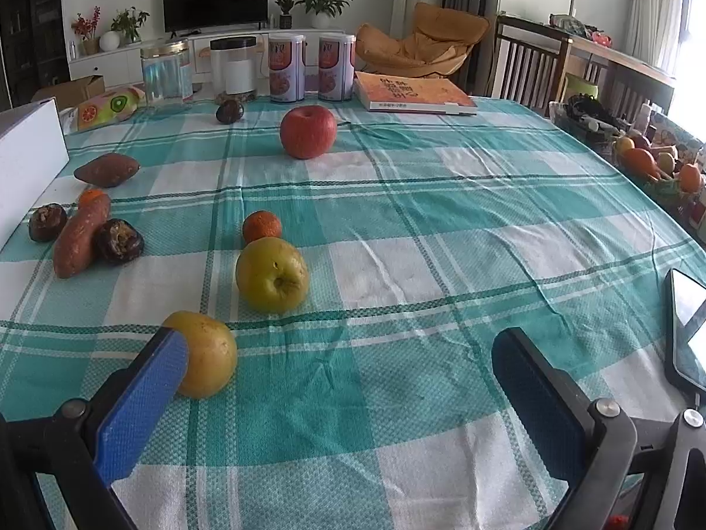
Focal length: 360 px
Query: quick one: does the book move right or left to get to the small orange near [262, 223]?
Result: left
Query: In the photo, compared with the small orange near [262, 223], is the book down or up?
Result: up
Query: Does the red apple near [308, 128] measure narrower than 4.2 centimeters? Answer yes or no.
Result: no
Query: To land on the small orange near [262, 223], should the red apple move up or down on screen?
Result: down
